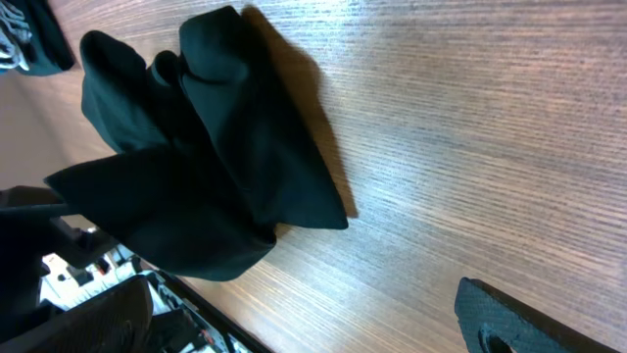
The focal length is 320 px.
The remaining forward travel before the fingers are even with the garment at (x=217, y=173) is 14 centimeters.
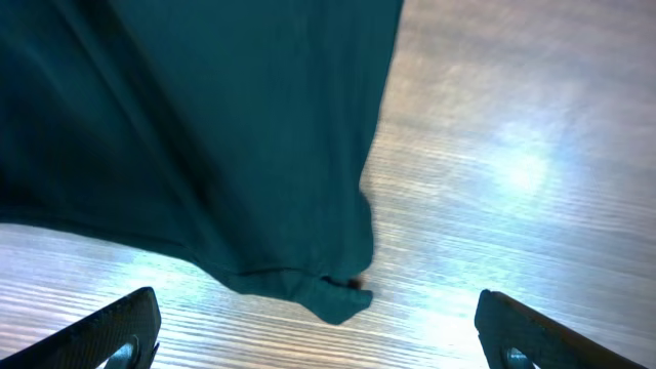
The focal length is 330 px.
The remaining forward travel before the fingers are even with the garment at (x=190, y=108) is 16 centimeters.
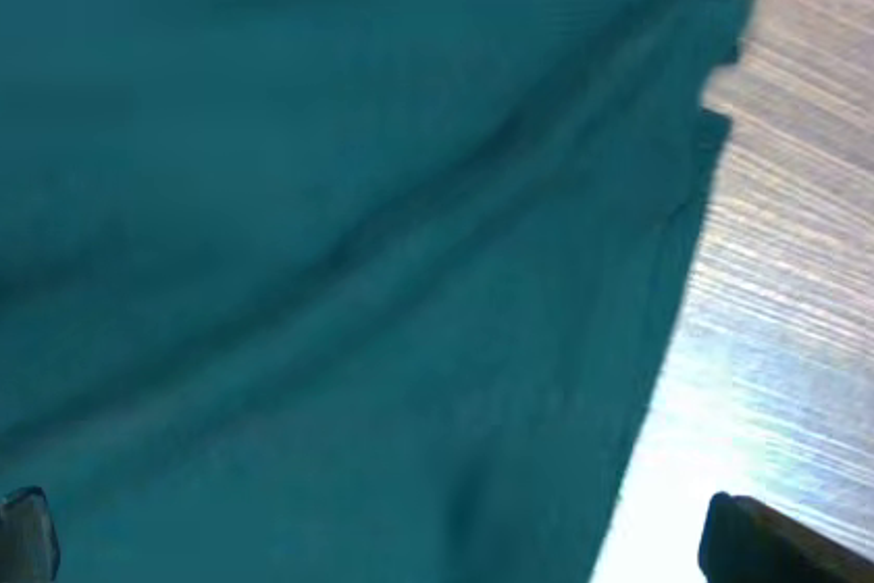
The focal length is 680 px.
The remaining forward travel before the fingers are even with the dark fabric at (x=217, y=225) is 14 centimeters.
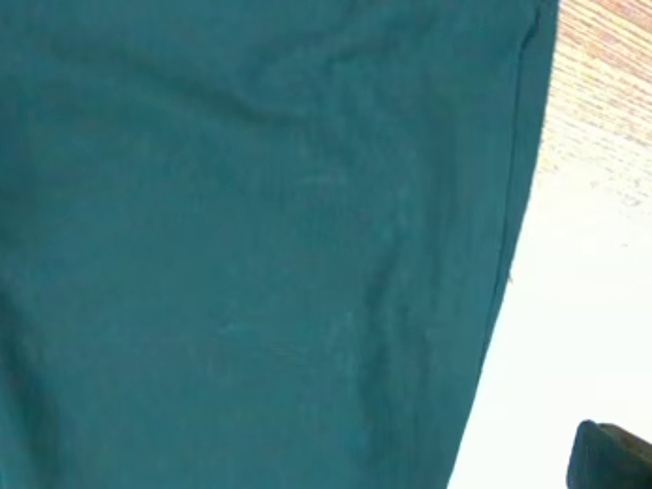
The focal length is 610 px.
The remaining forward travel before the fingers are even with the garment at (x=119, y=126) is 17 centimeters.
